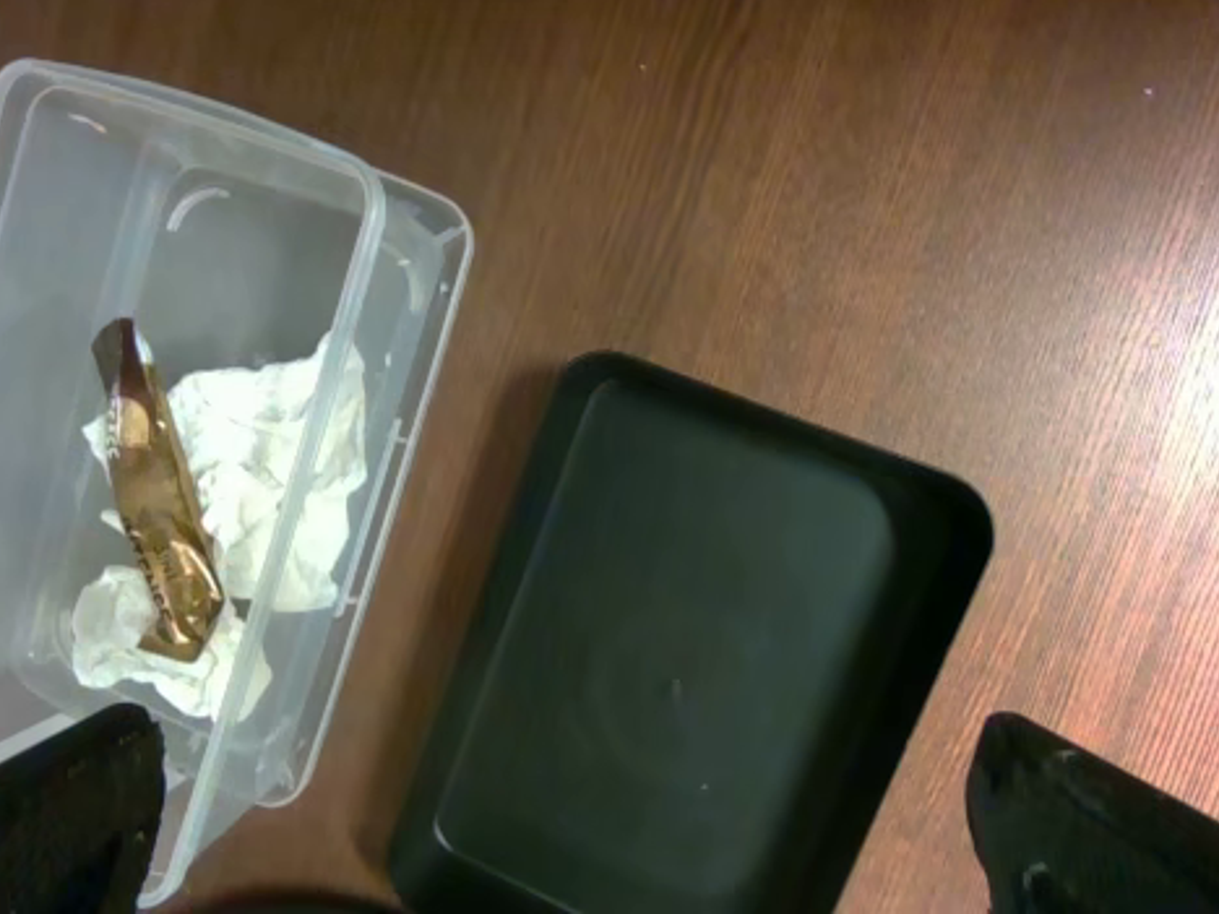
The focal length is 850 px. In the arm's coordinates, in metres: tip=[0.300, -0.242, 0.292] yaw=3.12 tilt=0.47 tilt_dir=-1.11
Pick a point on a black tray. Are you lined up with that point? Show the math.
Black tray: at (738, 566)
Where the gripper would land: (716, 511)
Gap right in the image ≈ 0.011 m
Gap up in the image ≈ -0.025 m
Image right, in the arm's axes = (cos(yaw), sin(yaw)) = (cos(3.12), sin(3.12)) = (-1.000, 0.022)
Image up, in the arm's axes = (-sin(yaw), cos(yaw)) = (-0.022, -1.000)
Move = gap right × image right + gap up × image up = 0.011 × (-1.000, 0.022) + (-0.025) × (-0.022, -1.000) = (-0.010, 0.025) m
New position = tip + move = (0.300, -0.242) + (-0.010, 0.025) = (0.290, -0.217) m
Length of the move = √((-0.010)² + 0.025²) = 0.027 m
Lined up (within 0.02 m)? 0.027 ≥ 0.02, so no
